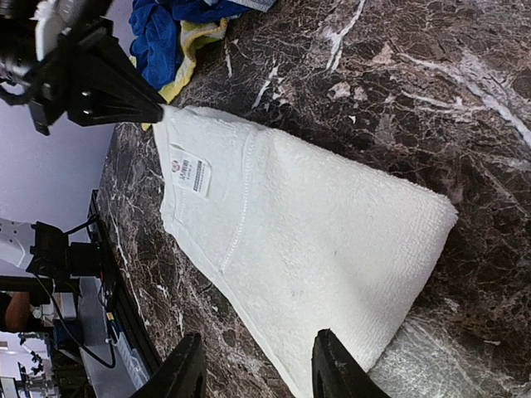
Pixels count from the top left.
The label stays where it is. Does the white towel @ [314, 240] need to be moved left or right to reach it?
left
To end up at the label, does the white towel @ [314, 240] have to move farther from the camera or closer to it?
farther
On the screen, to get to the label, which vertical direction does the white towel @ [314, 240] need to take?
up
